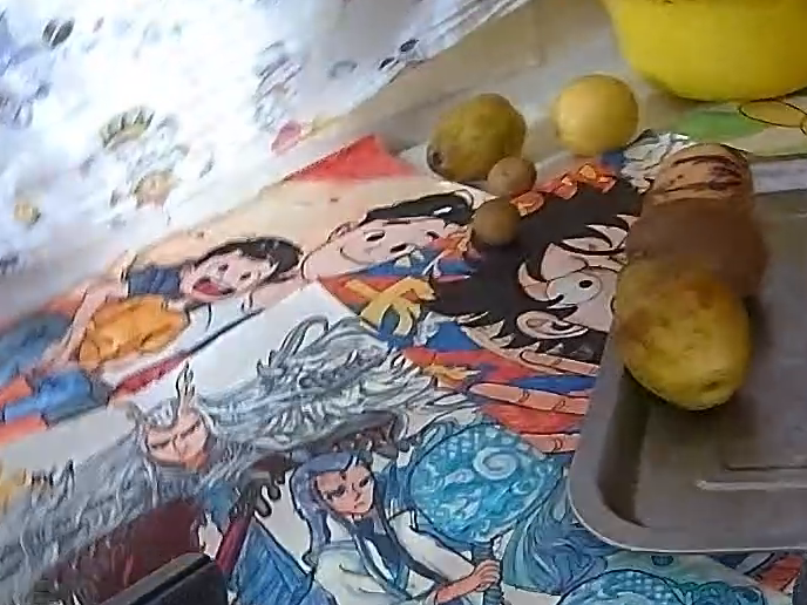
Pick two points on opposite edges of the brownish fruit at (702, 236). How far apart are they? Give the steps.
Physical size ≈ 6.1 cm
Opposite edges: (642, 216), (768, 258)
Size in the image = √((768 − 642)² + (258 − 216)²) = 133 px
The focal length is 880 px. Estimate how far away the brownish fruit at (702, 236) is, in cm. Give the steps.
Distance from the camera = focal length × physical size ÷ size in the image = 880 × 6.1 ÷ 133 = 40.4 cm
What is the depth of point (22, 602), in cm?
29.4
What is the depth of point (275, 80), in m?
0.527
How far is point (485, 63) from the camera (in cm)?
65.8
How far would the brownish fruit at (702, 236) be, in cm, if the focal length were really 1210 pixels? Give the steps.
Distance from the camera = focal length × physical size ÷ size in the image = 1210 × 6.1 ÷ 133 = 55.5 cm
